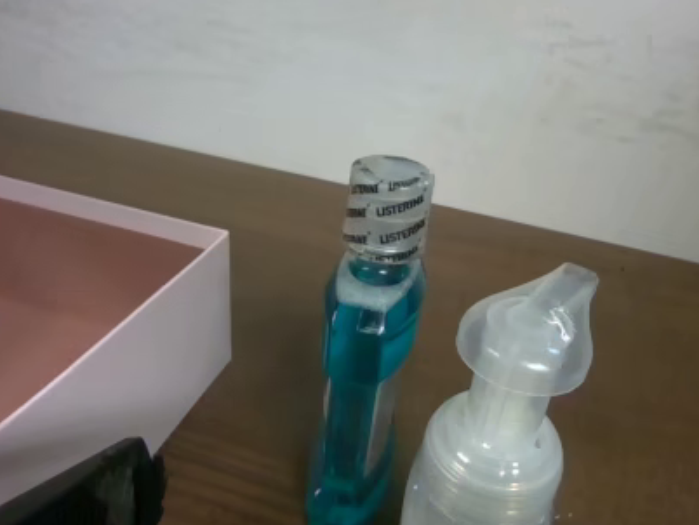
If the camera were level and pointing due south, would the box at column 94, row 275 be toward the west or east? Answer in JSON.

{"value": "east"}

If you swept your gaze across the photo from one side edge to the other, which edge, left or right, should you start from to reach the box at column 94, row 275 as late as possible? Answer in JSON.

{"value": "right"}

